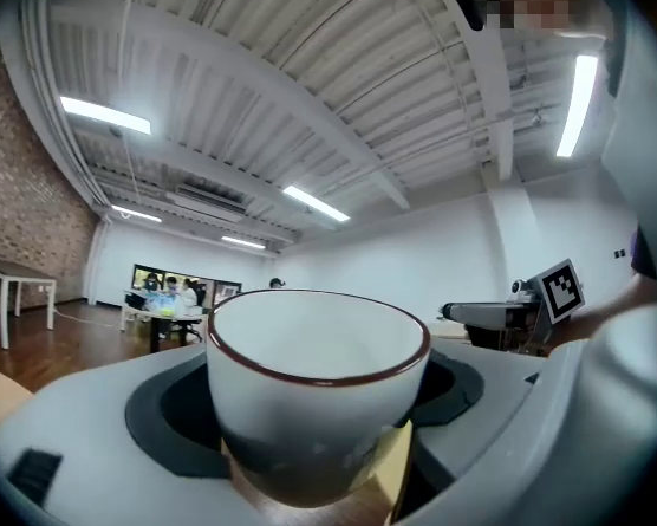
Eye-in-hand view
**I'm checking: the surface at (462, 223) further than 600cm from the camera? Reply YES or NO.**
NO

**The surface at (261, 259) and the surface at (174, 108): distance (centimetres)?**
467.9cm

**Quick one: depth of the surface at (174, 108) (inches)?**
45.3in

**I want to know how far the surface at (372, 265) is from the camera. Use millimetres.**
3353mm

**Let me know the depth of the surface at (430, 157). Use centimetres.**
203.4cm

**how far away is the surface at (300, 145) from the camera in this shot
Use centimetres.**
197.5cm

